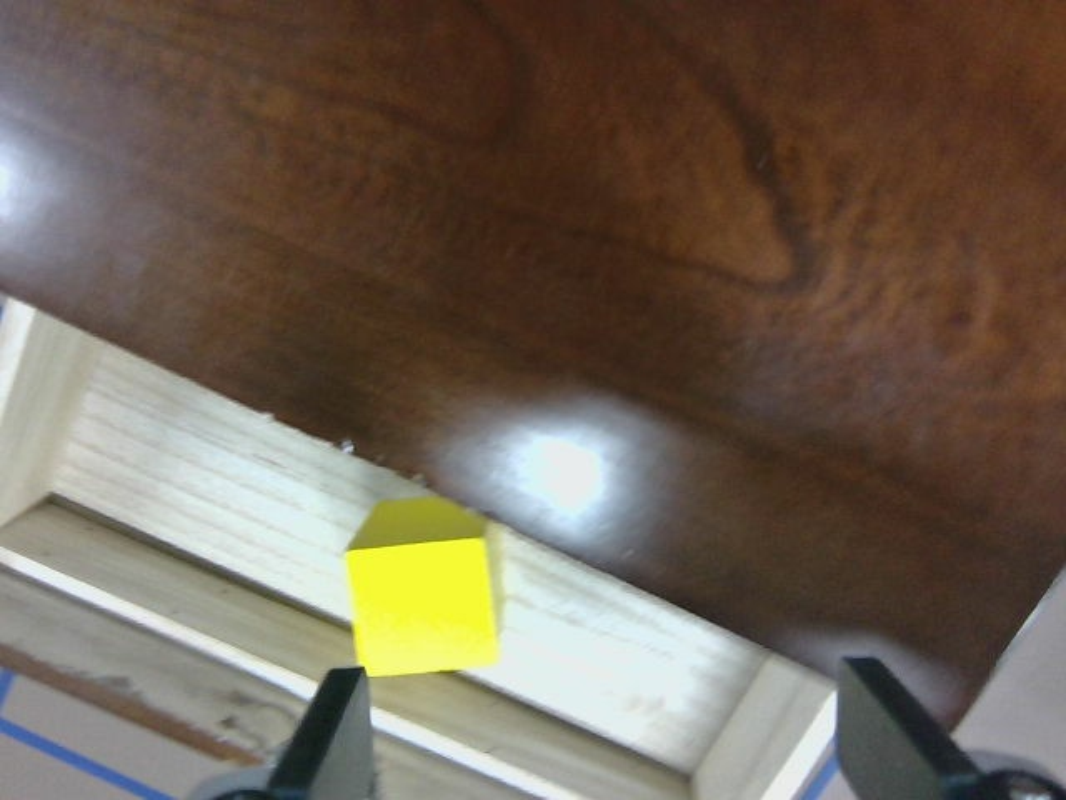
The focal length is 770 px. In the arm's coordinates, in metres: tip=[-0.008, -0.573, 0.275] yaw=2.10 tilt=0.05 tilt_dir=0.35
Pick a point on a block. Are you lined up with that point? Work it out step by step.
Block: at (423, 565)
Where the gripper would land: (583, 560)
Error right in the picture ~ -0.054 m
Error up in the picture ~ -0.017 m
Picture right, in the arm's axes = (cos(yaw), sin(yaw)) = (cos(2.10), sin(2.10)) = (-0.505, 0.863)
Picture up, in the arm's axes = (-sin(yaw), cos(yaw)) = (-0.863, -0.505)
Move = error right * picture right + error up * picture up = -0.054 * (-0.505, 0.863) + (-0.017) * (-0.863, -0.505) = (0.042, -0.038) m
Target = tip + move = (-0.008, -0.573) + (0.042, -0.038) = (0.034, -0.611) m
Length of the move = sqrt(0.042**2 + (-0.038)**2) = 0.057 m
Lined up (within 0.02 m)? 0.057 >= 0.02, so no
